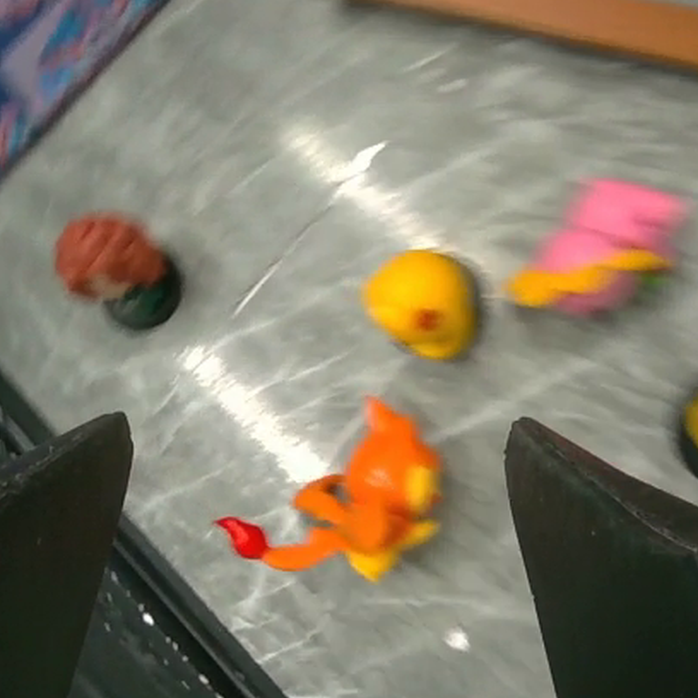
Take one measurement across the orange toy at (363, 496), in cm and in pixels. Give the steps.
True size ≈ 7.5 cm
Opposite edges: (276, 568), (426, 446)
Apparent size = sqrt((426 - 276)^2 + (568 - 446)^2) = 193 px
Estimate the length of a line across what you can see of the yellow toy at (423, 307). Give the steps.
True size ≈ 3.7 cm
Opposite edges: (396, 341), (459, 265)
Apparent size = sqrt((459 - 396)^2 + (341 - 265)^2) = 99 px
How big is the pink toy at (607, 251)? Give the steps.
True size ≈ 5.6 cm
Opposite edges: (561, 308), (657, 192)
Apparent size = sqrt((657 - 561)^2 + (308 - 192)^2) = 151 px
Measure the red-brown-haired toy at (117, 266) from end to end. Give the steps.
True size ≈ 6.3 cm
Opposite edges: (62, 231), (177, 305)
Apparent size = sqrt((177 - 62)^2 + (305 - 231)^2) = 137 px
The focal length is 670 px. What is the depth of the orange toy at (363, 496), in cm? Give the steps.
Depth = focal length * true size / apparent size = 670 * 7.5 / 193 = 26.0 cm
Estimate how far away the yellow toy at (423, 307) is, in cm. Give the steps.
Depth = focal length * true size / apparent size = 670 * 3.7 / 99 = 25.0 cm
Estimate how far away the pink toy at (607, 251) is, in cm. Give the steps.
Depth = focal length * true size / apparent size = 670 * 5.6 / 151 = 24.8 cm
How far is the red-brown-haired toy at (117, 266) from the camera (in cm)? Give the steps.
Depth = focal length * true size / apparent size = 670 * 6.3 / 137 = 30.8 cm
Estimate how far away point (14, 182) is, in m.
0.368
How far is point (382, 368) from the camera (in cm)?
30.1
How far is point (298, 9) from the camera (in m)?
0.334
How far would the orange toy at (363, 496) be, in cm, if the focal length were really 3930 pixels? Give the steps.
Depth = focal length * true size / apparent size = 3930 * 7.5 / 193 = 152.7 cm
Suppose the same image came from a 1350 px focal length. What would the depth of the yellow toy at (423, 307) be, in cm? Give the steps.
Depth = focal length * true size / apparent size = 1350 * 3.7 / 99 = 50.5 cm
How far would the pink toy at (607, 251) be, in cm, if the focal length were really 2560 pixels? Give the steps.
Depth = focal length * true size / apparent size = 2560 * 5.6 / 151 = 94.9 cm
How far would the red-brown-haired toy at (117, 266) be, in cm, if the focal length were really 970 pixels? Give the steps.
Depth = focal length * true size / apparent size = 970 * 6.3 / 137 = 44.6 cm
